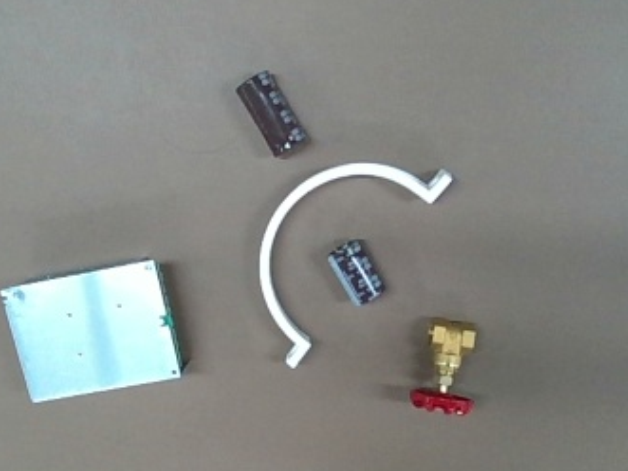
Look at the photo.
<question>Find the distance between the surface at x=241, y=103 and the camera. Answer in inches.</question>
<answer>23.3 in</answer>
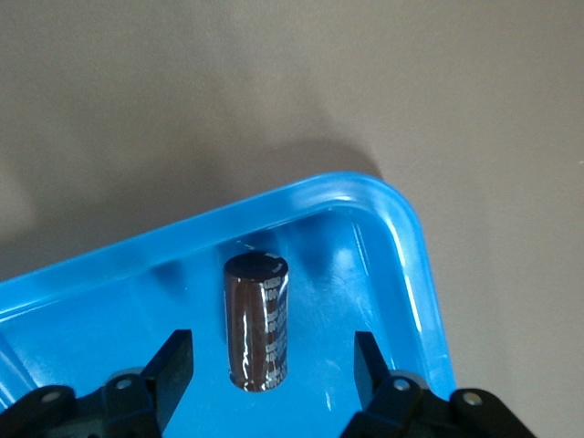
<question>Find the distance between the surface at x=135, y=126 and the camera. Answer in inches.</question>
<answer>6.1 in</answer>
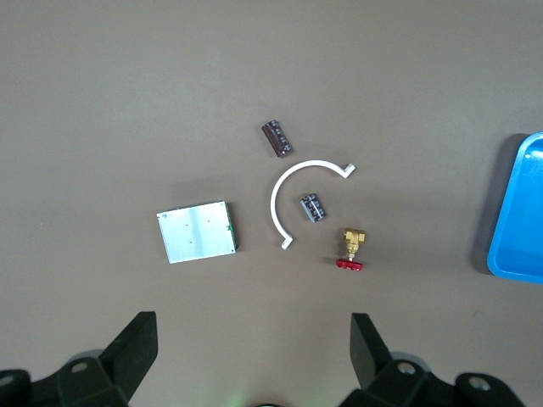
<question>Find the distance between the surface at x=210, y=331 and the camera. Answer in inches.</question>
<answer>26.7 in</answer>
